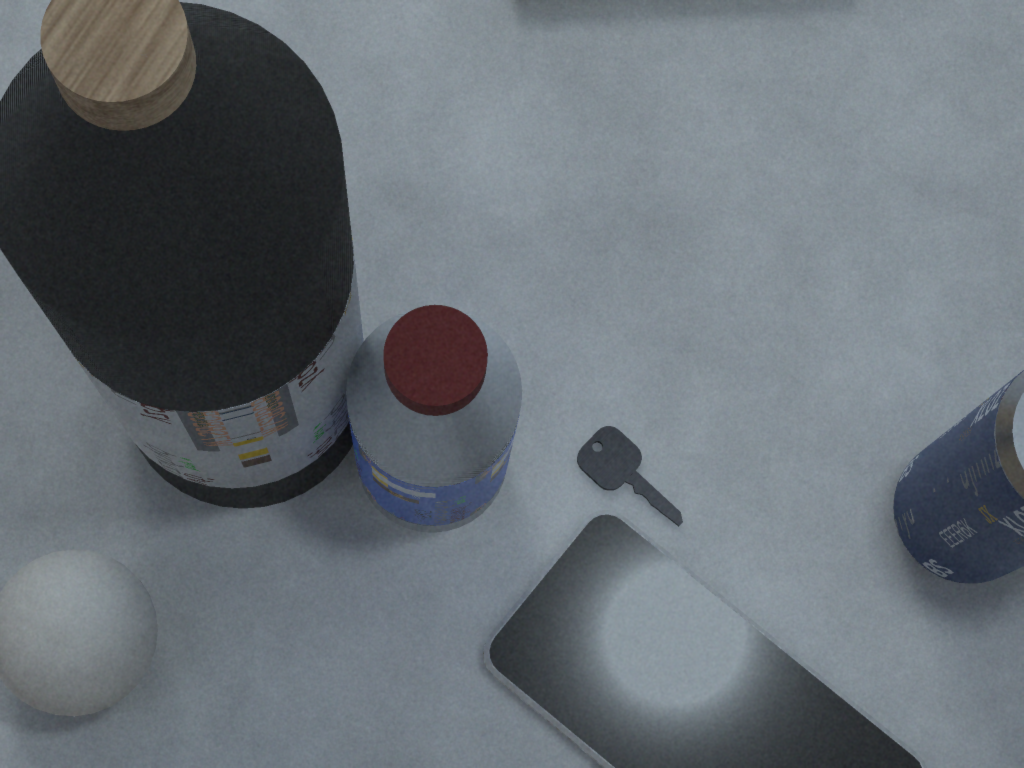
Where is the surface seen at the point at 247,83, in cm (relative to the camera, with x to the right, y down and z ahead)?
(-6.0, -6.9, 43.5)

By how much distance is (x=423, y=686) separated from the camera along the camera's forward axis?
0.671 meters

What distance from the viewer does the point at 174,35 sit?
39.2 cm

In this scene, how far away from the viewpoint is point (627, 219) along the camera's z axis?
716 mm

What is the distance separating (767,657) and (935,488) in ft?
0.289

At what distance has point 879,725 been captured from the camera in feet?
2.191

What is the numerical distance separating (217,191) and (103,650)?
23.9 centimetres

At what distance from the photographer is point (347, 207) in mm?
497

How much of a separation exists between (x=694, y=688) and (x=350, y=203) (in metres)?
0.218

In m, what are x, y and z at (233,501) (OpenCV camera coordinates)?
(-0.098, 0.041, 0.670)

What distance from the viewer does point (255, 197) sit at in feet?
1.443

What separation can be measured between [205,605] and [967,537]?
264 millimetres

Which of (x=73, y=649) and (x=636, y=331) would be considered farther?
(x=636, y=331)

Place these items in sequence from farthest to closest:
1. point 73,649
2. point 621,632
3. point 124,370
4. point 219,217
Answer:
point 621,632 > point 73,649 > point 124,370 > point 219,217

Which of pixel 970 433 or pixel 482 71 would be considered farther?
pixel 482 71

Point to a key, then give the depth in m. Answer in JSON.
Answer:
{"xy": [621, 468], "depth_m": 0.690}

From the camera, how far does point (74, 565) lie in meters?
0.628

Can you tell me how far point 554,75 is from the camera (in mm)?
728
